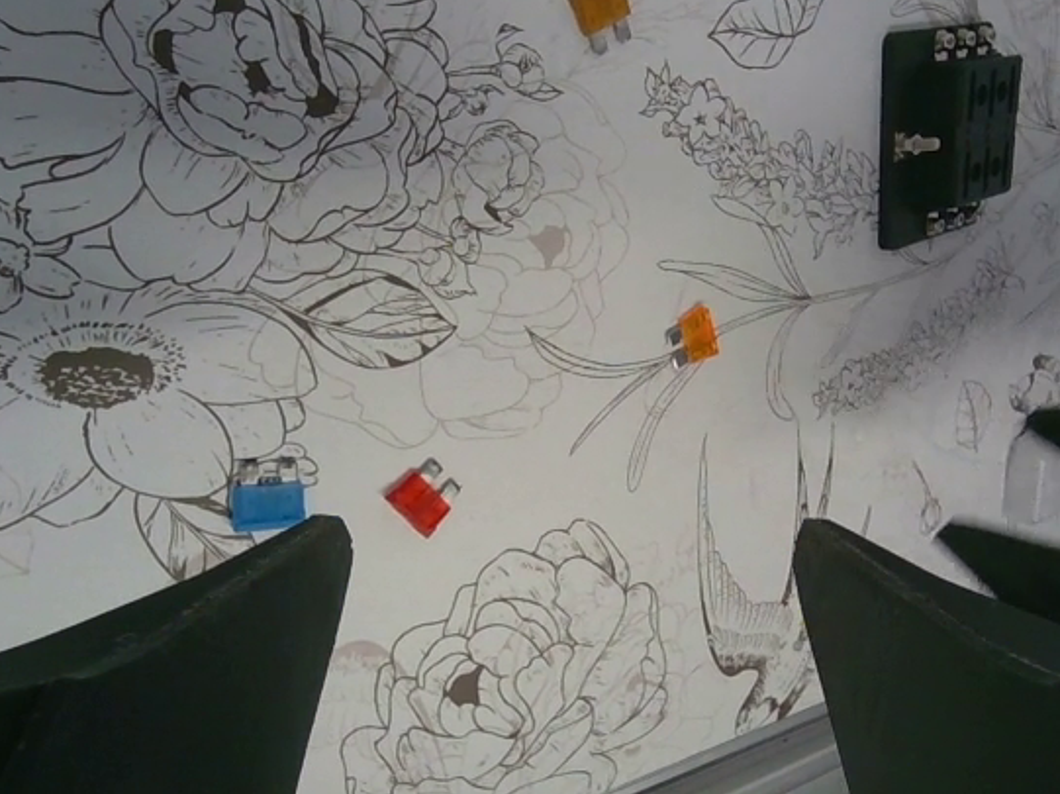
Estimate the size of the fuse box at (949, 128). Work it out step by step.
Physical size ≈ 8.4 cm
Opposite edges: (948, 229), (952, 25)
Apparent size = √((952 - 948)² + (229 - 25)²) = 204 px
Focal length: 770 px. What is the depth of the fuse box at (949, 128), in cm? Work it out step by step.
Depth = focal length · physical size / apparent size = 770 · 8.4 / 204 = 31.7 cm
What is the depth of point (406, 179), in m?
0.211
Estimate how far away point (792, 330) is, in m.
0.317
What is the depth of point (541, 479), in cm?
26.5
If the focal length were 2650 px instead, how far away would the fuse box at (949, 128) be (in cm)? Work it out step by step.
Depth = focal length · physical size / apparent size = 2650 · 8.4 / 204 = 109.1 cm
